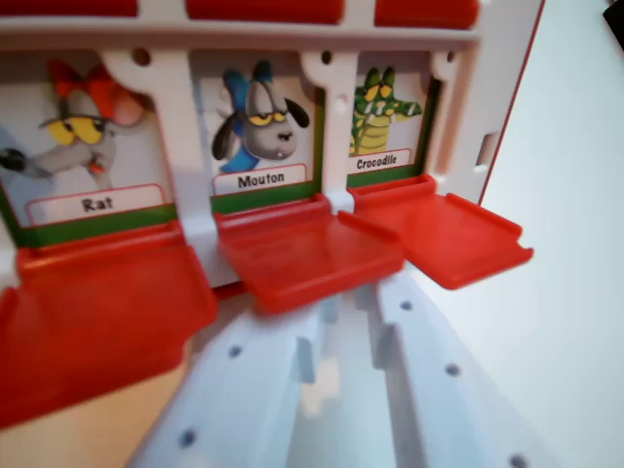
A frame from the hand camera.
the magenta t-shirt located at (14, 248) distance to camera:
not visible
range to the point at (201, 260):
67 millimeters
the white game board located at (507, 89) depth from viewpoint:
82 millimeters
